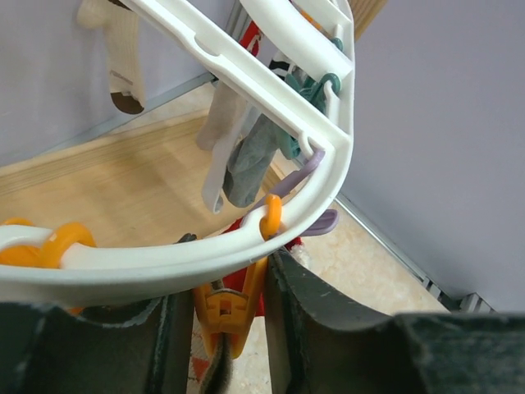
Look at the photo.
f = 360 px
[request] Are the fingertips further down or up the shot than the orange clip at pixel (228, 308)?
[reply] The fingertips are further up in the shot.
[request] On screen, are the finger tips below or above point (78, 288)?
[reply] The finger tips appear above point (78, 288) in the image.
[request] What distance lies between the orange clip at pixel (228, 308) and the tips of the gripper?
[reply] That's about 0.036 m.
